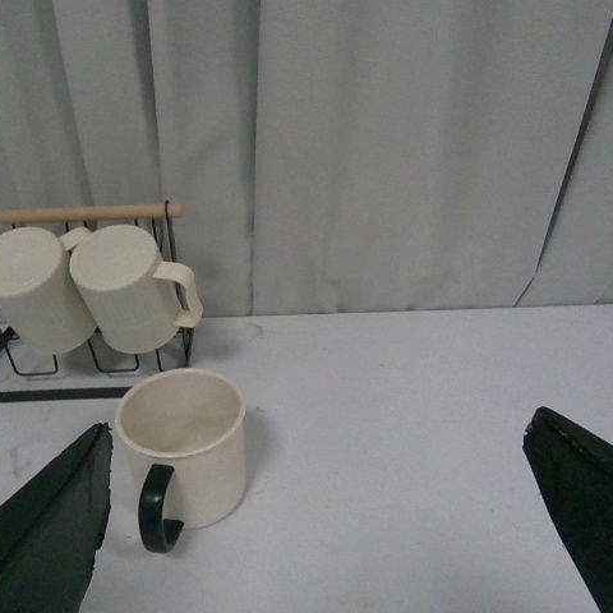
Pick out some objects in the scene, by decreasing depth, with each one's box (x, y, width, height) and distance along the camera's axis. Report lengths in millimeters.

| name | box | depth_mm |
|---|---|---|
| white cup | [115, 368, 131, 185] | 436 |
| white cup | [69, 225, 134, 129] | 412 |

